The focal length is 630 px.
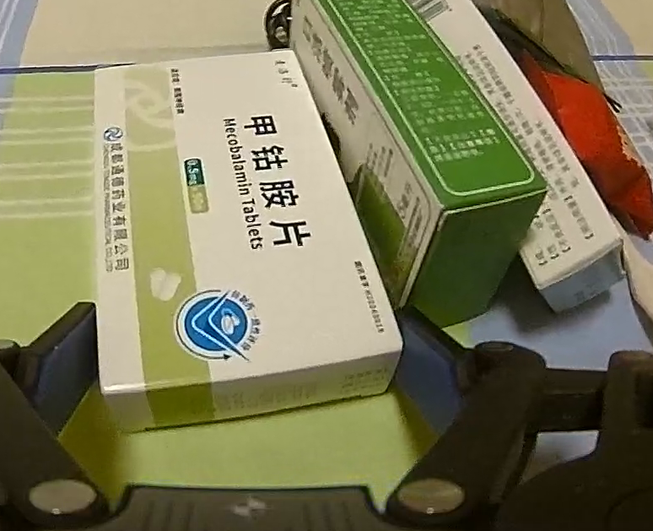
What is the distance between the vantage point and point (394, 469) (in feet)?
0.517

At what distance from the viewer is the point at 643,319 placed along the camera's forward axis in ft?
0.629

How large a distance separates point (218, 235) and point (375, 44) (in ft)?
0.227

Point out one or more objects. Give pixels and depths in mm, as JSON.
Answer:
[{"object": "green box", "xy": [422, 131], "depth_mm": 149}, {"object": "white tablet box", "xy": [236, 232], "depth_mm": 158}]

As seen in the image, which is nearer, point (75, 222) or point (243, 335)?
point (243, 335)

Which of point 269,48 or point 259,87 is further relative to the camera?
point 269,48

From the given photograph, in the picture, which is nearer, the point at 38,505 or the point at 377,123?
the point at 38,505

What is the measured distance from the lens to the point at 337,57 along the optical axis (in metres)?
0.176

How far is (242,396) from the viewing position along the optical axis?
14.3 cm

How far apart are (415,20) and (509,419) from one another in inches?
5.33

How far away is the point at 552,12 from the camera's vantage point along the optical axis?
220 millimetres

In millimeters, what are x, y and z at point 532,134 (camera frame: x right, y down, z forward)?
(59, -35, 170)

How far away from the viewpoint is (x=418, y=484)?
0.227ft

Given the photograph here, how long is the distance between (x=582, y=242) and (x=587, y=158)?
0.123 feet

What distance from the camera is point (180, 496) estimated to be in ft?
0.210

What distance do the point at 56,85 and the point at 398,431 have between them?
177mm

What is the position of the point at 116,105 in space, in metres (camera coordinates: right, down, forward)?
(-0.063, -0.048, 0.179)

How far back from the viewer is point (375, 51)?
6.57 inches
